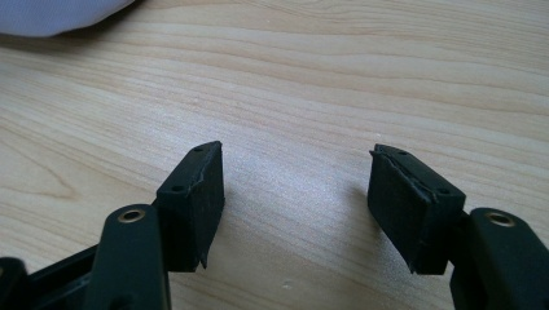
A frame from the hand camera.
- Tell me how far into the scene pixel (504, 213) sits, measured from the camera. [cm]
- Close to 6.3 cm.
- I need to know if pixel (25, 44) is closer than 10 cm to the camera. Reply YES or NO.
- NO
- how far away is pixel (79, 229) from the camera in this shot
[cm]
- Around 10.0 cm.
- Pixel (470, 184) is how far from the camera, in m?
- The camera is 0.112 m from pixel (470, 184).
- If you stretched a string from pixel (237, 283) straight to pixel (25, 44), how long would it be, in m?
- Looks like 0.164 m.
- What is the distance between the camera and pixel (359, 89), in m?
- 0.136 m, roughly.
